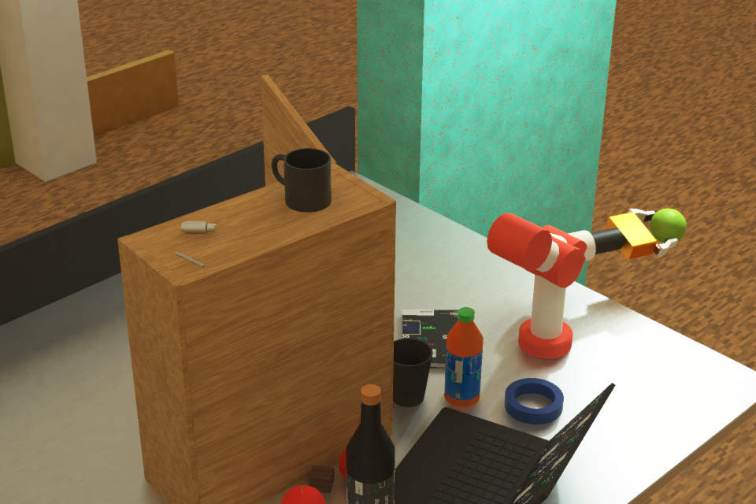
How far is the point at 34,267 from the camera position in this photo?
102.94 inches

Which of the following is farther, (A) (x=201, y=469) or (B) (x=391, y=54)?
(B) (x=391, y=54)

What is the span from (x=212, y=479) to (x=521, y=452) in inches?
21.72

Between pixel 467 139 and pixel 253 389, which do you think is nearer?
pixel 253 389

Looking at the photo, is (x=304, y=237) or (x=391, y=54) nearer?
(x=304, y=237)

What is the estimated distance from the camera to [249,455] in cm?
210.7

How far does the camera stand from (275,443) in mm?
2135

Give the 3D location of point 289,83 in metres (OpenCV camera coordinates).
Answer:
(-0.382, -0.724, 5.603)

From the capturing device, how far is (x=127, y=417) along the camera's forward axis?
7.763 ft

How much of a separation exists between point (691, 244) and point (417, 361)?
231.0 centimetres

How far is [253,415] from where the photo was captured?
2.073m

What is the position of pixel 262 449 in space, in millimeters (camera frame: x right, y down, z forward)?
(-188, 322, 2121)

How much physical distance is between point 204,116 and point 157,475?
3.298 meters

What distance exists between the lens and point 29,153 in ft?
15.867

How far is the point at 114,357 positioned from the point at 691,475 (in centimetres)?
169.2

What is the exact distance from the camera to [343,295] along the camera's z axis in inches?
82.28

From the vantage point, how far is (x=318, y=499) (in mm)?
2097

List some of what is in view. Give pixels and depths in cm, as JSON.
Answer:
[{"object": "block", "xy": [321, 478], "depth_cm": 218.8}, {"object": "bottle", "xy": [463, 361], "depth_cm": 234.6}]
